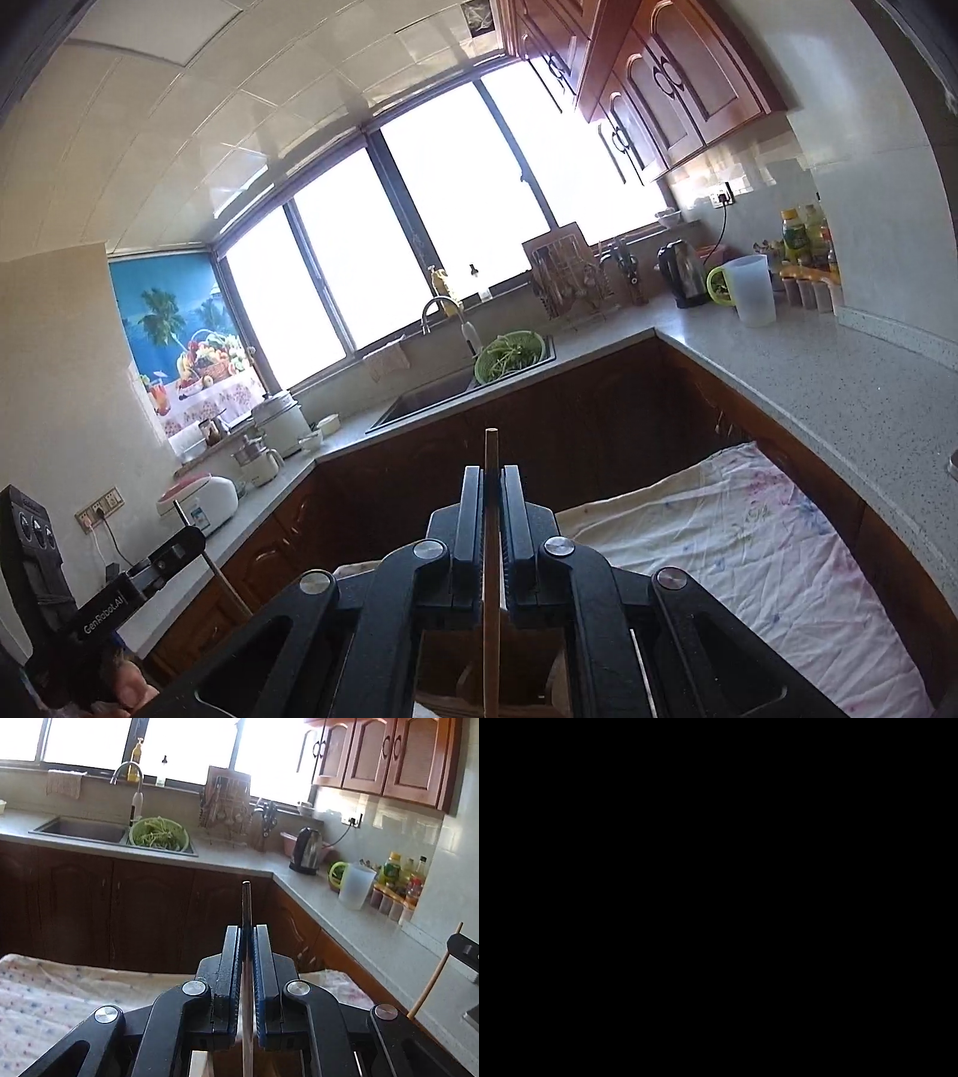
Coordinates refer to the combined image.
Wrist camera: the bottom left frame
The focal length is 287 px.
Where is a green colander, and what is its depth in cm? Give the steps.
Location: (159, 834)
Endpoints: (129, 828), (189, 837)
Apparent size = sqrt((189 - 129)**2 + (837 - 828)**2) = 61 px
Physical size ~ 30.8 cm
Distance from the camera = focal length * physical size / apparent size = 287 * 30.8 / 61 = 144.9 cm
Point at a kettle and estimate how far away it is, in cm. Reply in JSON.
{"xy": [306, 857], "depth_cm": 141.1}
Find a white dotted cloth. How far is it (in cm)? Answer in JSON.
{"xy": [26, 1006], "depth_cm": 33.0}
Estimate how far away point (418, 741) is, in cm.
88.0
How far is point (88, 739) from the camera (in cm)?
154.0
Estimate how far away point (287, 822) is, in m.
1.846
